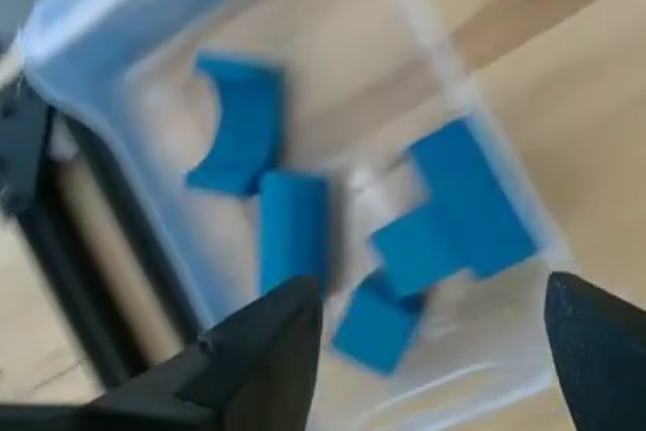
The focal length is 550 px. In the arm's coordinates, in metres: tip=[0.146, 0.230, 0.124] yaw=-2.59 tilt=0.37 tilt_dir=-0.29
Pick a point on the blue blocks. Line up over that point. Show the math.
Blue blocks: pixel (449, 217)
Spot straight below the gripper: (491, 233)
Error right in the picture ≈ -0.017 m
Error up in the picture ≈ 0.006 m
Picture right, in the arm's axes = (cos(yaw), sin(yaw)) = (cos(-2.59), sin(-2.59)) = (-0.852, -0.524)
Picture up, in the arm's axes = (-sin(yaw), cos(yaw)) = (0.524, -0.852)
Move = error right × picture right + error up × picture up = -0.017 × (-0.852, -0.524) + 0.006 × (0.524, -0.852) = (0.018, 0.004) m
Target = tip + move = (0.146, 0.230) + (0.018, 0.004) = (0.164, 0.234) m
Distance to move = √(0.018² + 0.004²) = 0.018 m
Already lined up (within 0.02 m)? 0.018 < 0.02, so yes
